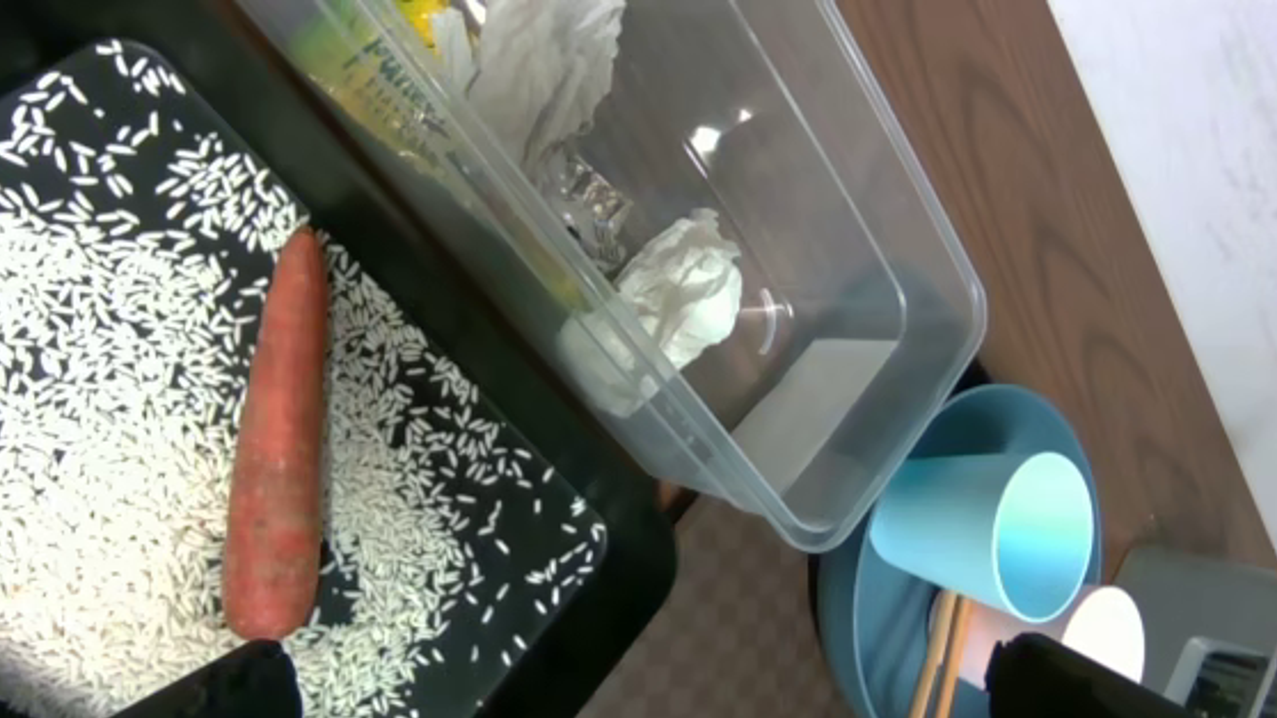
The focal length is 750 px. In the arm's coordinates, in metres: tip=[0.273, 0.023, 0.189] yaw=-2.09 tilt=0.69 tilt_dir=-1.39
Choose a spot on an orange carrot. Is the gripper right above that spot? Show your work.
Orange carrot: at (275, 524)
Going straight down, the gripper lands at: (340, 490)
Gap right in the picture ≈ -0.023 m
Gap up in the picture ≈ -0.005 m
Picture right, in the arm's axes = (cos(yaw), sin(yaw)) = (cos(-2.09), sin(-2.09)) = (-0.496, -0.868)
Picture up, in the arm's axes = (-sin(yaw), cos(yaw)) = (0.868, -0.496)
Move = gap right × picture right + gap up × picture up = -0.023 × (-0.496, -0.868) + (-0.005) × (0.868, -0.496) = (0.007, 0.022) m
New position = tip + move = (0.273, 0.023) + (0.007, 0.022) = (0.280, 0.045) m
Distance to move = √(0.007² + 0.022²) = 0.023 m
Lined up (within 0.02 m)? 0.023 ≥ 0.02, so no
